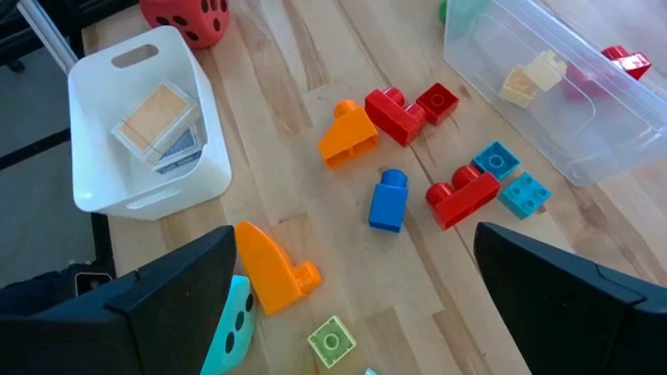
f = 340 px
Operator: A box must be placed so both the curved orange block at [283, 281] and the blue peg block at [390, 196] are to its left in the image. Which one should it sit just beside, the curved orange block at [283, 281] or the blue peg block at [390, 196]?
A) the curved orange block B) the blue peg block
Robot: B) the blue peg block
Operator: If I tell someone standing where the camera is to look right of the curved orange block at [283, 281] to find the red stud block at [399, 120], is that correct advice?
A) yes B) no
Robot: A) yes
